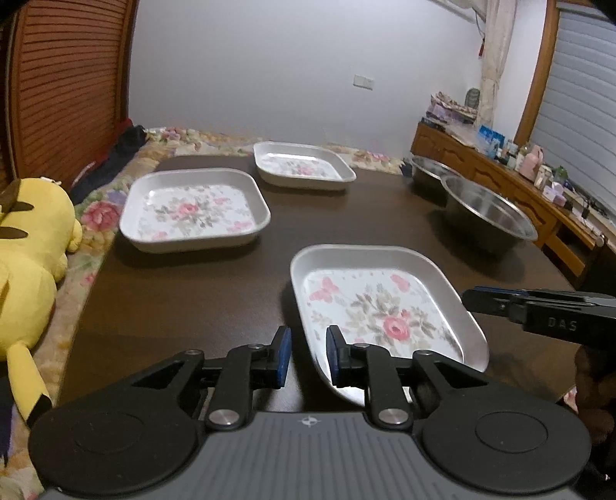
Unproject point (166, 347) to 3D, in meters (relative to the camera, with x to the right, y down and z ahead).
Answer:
(-0.097, 0.055, 0.168)

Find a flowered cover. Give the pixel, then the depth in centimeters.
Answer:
(100,215), 59.6 centimeters

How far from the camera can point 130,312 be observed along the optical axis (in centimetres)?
18.2

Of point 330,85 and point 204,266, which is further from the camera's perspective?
point 330,85

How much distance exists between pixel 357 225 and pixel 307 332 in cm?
20.6

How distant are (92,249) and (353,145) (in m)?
2.215

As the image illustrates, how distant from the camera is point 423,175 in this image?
18.33 inches

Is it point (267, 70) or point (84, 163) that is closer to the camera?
point (84, 163)

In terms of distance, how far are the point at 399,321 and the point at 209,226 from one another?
0.204m

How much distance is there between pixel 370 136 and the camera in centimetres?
226.5

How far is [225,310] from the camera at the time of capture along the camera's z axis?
0.206 m

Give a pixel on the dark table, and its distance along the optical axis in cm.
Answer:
[200, 300], 20.8 cm

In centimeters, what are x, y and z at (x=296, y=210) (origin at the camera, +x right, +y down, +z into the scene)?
(-1.7, -6.7, 34.3)

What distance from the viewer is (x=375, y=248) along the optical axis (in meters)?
0.251

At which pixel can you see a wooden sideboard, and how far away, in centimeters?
(498, 169), 141.7 centimeters

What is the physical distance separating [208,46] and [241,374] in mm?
2329

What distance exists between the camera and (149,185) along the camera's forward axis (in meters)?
0.309

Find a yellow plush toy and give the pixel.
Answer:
(27, 262)

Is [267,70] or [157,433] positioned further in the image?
[267,70]

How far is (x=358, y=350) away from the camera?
10.4cm

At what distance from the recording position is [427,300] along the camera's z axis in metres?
0.235
